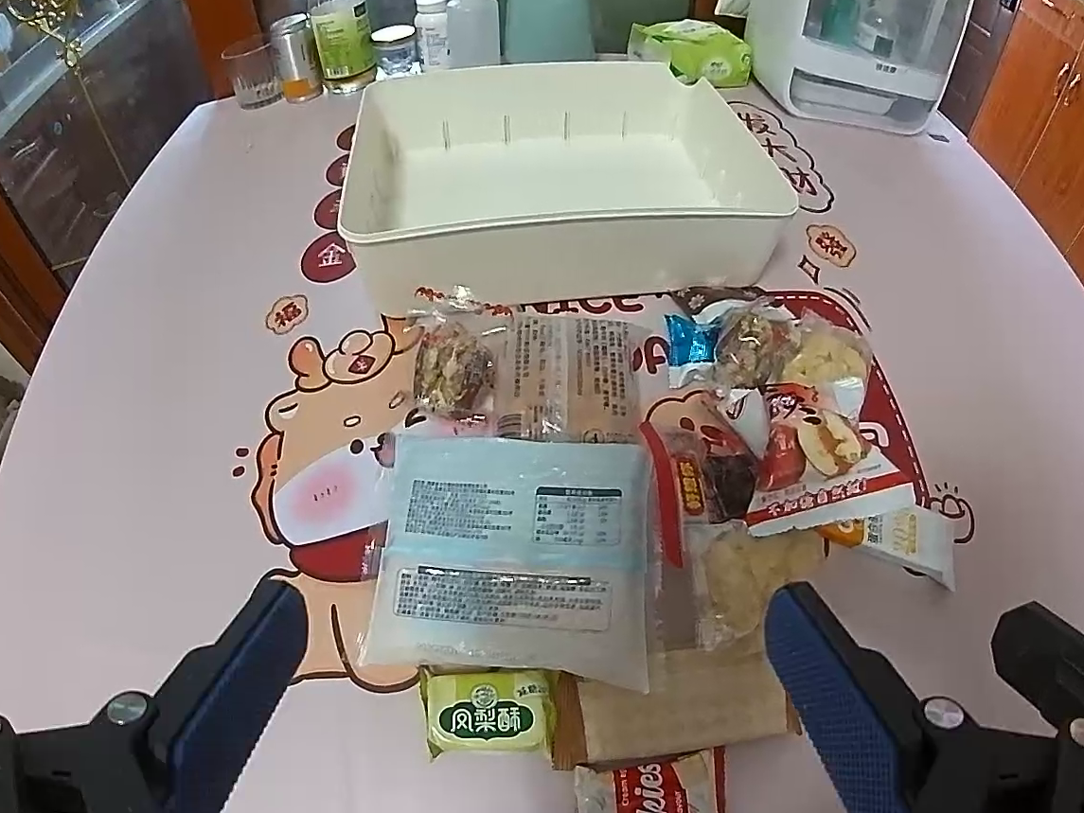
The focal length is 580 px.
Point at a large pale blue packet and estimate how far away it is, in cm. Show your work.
Pixel: (510, 551)
Edge pixels: (386, 542), (650, 568)
Span in the image = √((650 - 386)² + (568 - 542)²) = 265 px
Actual span ≈ 13.4 cm
Depth = focal length × actual span / span in the image = 580 × 13.4 / 265 = 29.3 cm
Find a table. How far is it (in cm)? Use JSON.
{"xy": [154, 354], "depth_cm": 40.3}
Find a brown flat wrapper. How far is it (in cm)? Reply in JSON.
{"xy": [676, 716], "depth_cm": 25.8}
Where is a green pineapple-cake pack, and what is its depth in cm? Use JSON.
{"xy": [488, 716], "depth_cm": 25.7}
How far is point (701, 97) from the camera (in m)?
0.466
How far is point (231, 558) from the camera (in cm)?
31.6
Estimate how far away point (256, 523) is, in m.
0.329
